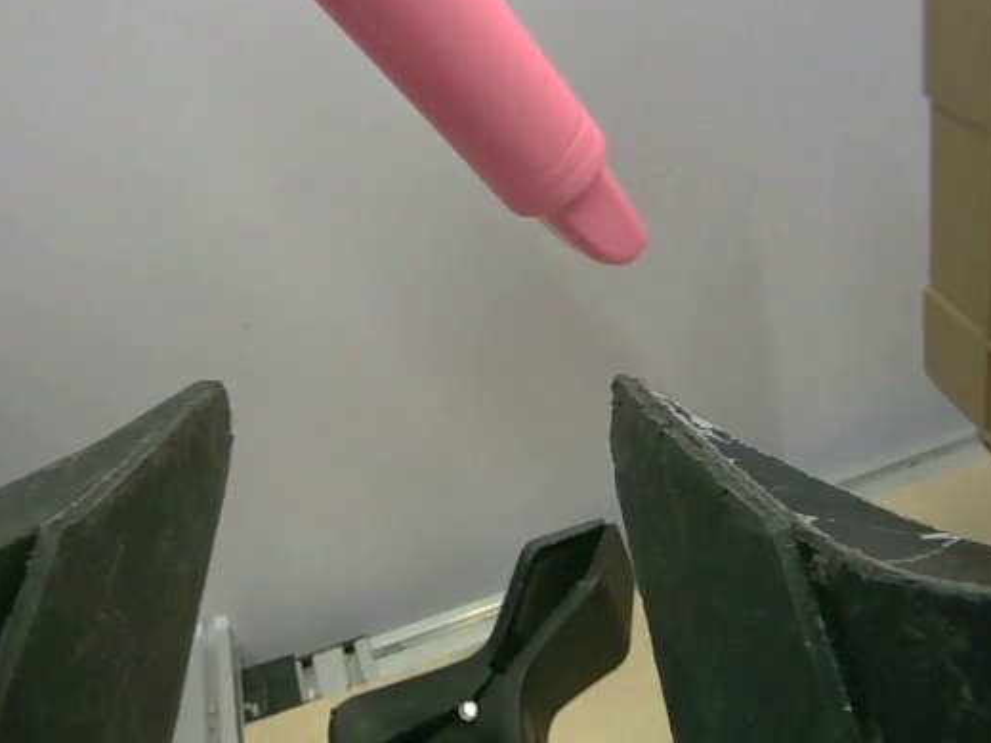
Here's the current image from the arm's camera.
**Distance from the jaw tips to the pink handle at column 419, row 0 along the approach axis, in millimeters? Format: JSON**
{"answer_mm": 79}

